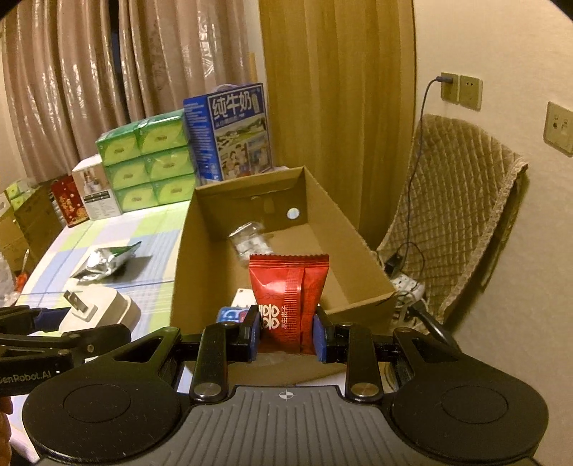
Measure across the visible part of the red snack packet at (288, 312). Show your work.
True size ~ 5.2 cm
Edge pixels: (288, 256), (288, 352)
Size in pixels = 352 - 256 = 96 px
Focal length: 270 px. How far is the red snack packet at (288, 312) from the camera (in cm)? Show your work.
Distance = focal length * true size / size in pixels = 270 * 5.2 / 96 = 14.6 cm
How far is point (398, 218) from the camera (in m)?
0.902
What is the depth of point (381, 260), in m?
0.871
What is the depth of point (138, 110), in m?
1.271
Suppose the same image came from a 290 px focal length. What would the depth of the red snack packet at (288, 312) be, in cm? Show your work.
Distance = focal length * true size / size in pixels = 290 * 5.2 / 96 = 15.7 cm
